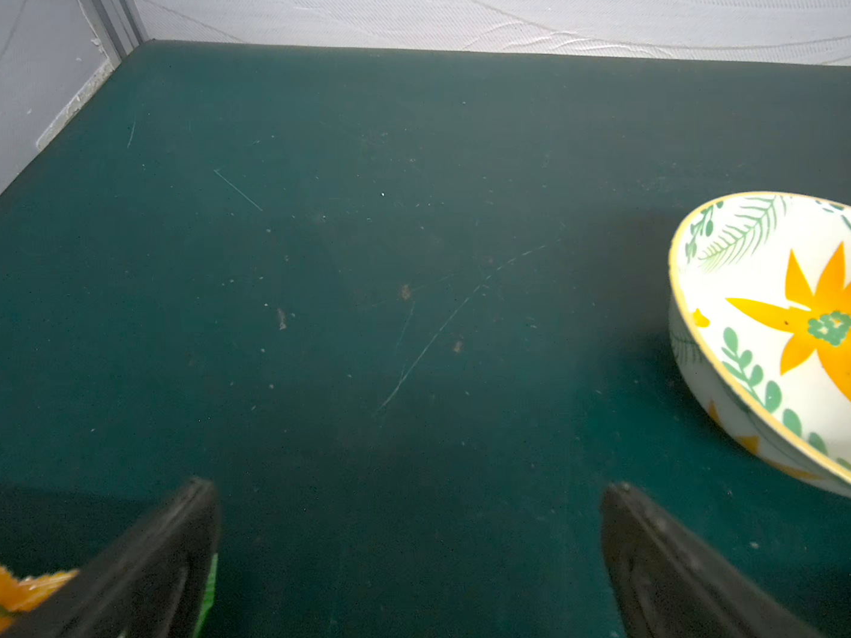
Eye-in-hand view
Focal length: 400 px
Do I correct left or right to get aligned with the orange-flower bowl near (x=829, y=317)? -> Confirmed: right.
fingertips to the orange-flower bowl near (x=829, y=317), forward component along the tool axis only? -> 8.9 cm forward.
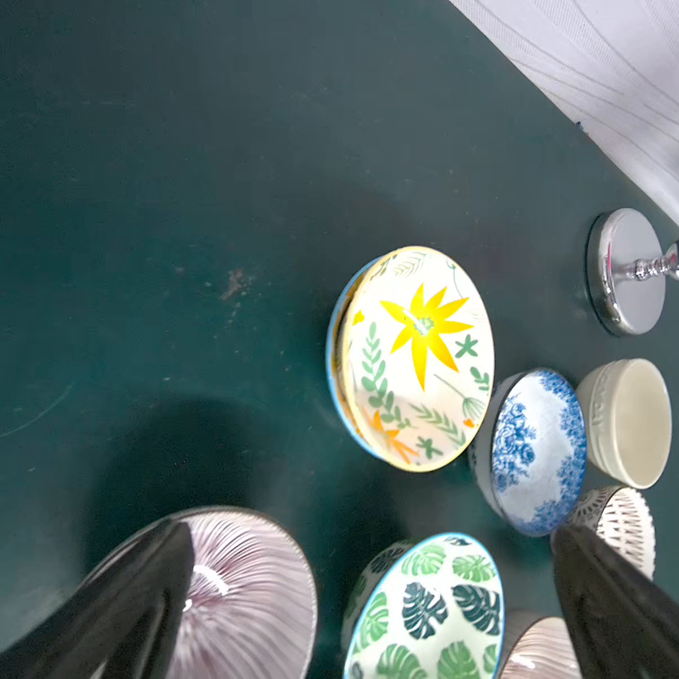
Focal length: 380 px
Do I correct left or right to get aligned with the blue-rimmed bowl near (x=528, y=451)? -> Confirmed: right.
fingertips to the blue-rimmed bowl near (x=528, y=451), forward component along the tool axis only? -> 16.1 cm forward.
